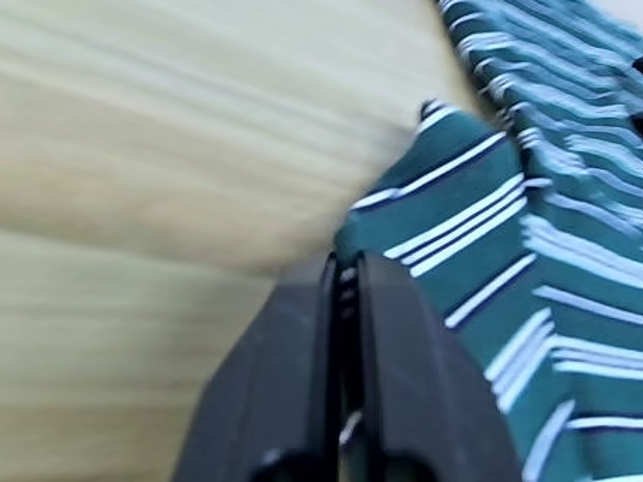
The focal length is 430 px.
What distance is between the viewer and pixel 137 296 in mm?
100

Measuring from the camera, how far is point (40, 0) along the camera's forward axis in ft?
0.386

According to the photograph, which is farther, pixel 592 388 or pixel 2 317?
pixel 592 388

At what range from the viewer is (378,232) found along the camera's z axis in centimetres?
11.8

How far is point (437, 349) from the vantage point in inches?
2.59

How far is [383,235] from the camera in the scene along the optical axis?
119mm

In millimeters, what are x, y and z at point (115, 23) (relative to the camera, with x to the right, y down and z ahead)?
(-61, -65, 127)

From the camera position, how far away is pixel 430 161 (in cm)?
13.9

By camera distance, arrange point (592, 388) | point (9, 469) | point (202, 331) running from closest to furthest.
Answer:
1. point (9, 469)
2. point (202, 331)
3. point (592, 388)

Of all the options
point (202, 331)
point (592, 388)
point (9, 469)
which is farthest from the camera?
point (592, 388)

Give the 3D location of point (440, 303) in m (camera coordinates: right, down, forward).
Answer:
(0.033, 0.017, 0.118)

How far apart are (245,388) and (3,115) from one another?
92 millimetres

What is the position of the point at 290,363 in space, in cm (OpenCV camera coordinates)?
(-0.5, 1.8, 6.4)

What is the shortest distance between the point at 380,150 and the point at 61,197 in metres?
0.105

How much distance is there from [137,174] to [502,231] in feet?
0.371

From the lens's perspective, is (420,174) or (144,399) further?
(420,174)

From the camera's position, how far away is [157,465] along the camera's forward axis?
0.291 ft

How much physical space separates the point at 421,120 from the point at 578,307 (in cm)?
8.4

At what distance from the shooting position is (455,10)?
20.8cm

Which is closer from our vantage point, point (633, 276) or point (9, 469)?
point (9, 469)

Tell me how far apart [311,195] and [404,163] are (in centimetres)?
3.1

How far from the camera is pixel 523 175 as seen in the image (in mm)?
161
